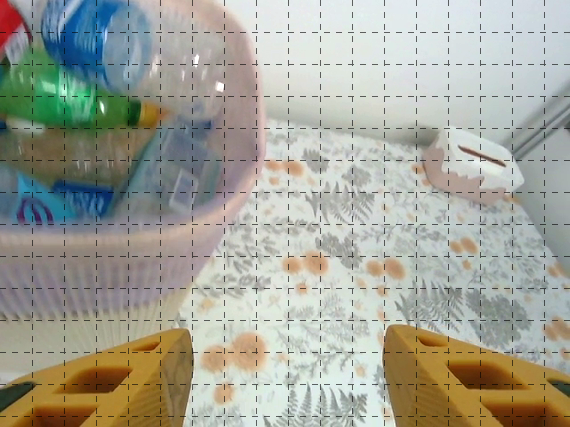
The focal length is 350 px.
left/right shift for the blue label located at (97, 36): left: 12.9 centimeters
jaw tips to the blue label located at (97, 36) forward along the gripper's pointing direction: 19.4 centimeters
